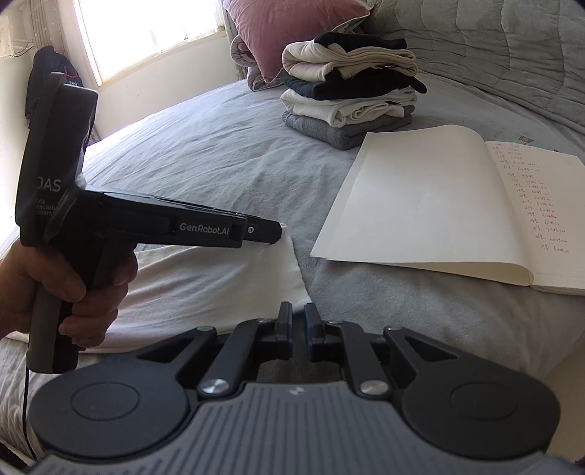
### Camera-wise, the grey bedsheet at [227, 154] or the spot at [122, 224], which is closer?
spot at [122, 224]

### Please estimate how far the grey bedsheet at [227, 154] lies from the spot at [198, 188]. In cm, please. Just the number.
12.0

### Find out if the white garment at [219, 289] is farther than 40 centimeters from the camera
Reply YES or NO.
NO

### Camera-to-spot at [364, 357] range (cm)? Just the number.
7.0

